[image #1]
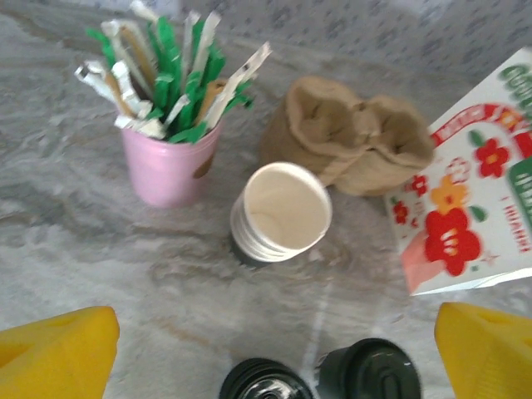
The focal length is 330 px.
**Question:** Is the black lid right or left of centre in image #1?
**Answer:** right

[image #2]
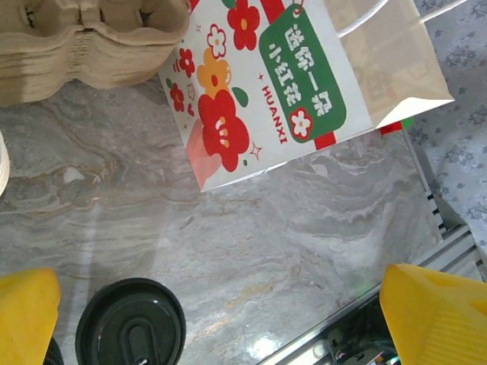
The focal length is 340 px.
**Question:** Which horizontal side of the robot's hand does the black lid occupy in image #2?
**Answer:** left

